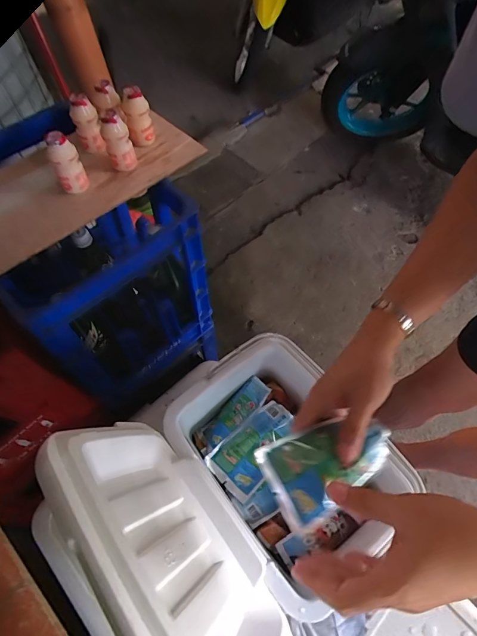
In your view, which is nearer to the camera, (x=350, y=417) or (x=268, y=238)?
(x=350, y=417)

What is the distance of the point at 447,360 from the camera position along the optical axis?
629 millimetres

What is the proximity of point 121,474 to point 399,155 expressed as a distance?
1.803m

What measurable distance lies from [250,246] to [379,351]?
1144 millimetres

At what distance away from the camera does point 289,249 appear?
1472mm

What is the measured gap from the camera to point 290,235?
1504mm

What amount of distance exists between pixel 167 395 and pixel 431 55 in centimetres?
145.8

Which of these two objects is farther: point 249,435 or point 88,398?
point 88,398

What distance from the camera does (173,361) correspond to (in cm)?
84.3

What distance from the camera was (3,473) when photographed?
0.673m

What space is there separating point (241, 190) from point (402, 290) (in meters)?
1.340

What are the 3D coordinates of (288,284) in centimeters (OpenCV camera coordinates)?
(18.5, -12.3, 136.1)

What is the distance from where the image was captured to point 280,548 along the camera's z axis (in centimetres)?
45.5

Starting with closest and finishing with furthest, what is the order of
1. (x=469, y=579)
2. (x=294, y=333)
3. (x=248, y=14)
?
(x=469, y=579)
(x=294, y=333)
(x=248, y=14)

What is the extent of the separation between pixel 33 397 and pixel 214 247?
93.9 centimetres

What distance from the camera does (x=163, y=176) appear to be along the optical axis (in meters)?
0.585

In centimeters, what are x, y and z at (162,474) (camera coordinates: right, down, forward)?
(-8.5, 17.5, 41.1)

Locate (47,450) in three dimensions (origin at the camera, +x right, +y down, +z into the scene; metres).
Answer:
(-0.155, 0.107, 0.298)

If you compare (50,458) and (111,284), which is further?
(111,284)

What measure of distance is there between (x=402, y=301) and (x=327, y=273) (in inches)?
41.57

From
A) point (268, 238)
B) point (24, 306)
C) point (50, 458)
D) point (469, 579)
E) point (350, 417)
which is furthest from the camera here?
point (268, 238)

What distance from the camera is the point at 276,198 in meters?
1.595

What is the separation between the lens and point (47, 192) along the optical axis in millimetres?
554
